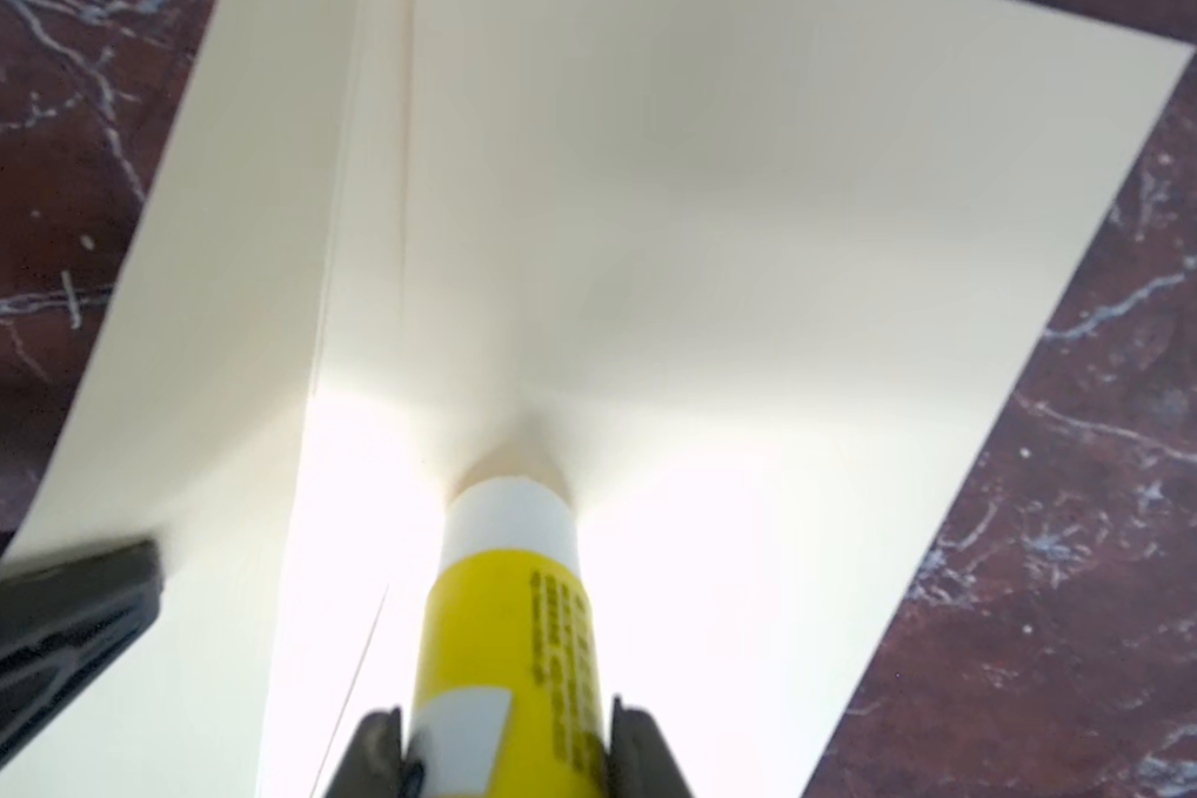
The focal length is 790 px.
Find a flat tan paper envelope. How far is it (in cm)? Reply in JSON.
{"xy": [675, 155], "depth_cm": 11.4}
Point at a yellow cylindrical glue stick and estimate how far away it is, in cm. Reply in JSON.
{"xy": [507, 645], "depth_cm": 9.7}
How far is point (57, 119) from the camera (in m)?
0.114
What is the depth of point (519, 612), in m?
0.102
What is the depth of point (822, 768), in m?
0.163
